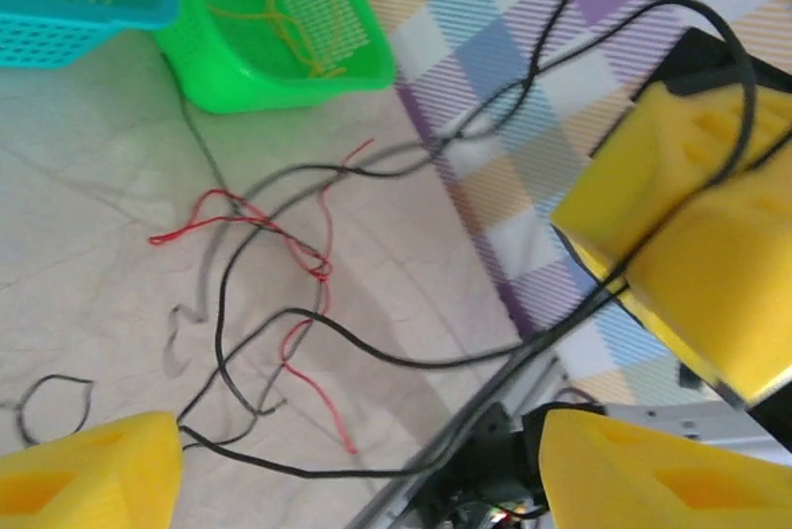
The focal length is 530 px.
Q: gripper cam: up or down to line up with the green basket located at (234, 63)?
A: up
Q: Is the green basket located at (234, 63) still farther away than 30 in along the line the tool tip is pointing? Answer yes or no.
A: no
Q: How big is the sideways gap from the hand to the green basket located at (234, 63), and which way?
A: 3.6 in to the left
